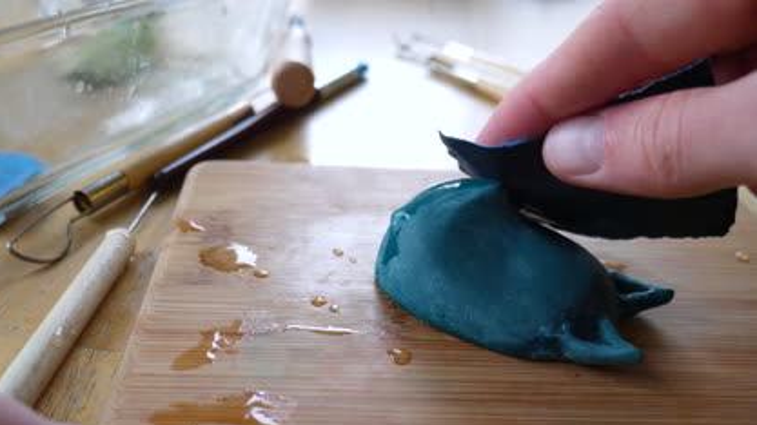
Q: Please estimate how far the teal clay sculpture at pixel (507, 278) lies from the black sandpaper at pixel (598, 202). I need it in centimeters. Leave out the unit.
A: 2.7
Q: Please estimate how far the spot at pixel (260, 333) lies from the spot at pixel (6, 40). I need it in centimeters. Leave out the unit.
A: 10.2
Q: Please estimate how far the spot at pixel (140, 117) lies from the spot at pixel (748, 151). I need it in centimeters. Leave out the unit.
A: 17.6
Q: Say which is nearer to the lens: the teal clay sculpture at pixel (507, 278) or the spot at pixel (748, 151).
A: spot at pixel (748, 151)
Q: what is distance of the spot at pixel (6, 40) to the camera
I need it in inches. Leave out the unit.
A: 7.3
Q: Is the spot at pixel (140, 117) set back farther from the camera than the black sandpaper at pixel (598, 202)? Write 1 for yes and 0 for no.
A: 1
